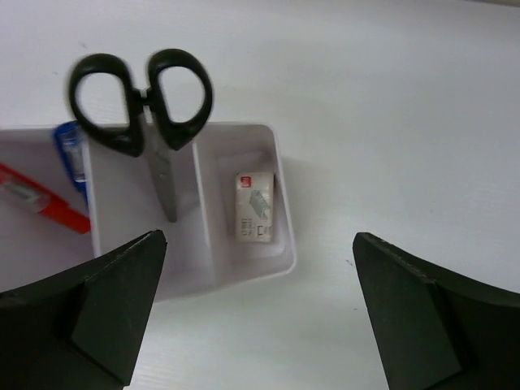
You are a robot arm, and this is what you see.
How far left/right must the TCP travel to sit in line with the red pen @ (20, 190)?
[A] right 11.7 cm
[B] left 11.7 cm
[B] left 11.7 cm
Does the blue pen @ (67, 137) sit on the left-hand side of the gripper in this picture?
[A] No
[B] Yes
[B] Yes
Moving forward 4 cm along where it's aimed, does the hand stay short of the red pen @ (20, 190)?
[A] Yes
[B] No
[B] No
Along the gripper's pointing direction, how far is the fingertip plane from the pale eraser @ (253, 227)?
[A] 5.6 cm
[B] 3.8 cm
[A] 5.6 cm
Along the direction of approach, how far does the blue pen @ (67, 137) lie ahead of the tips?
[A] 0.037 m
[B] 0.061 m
[A] 0.037 m
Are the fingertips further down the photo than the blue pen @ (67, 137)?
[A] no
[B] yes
[B] yes
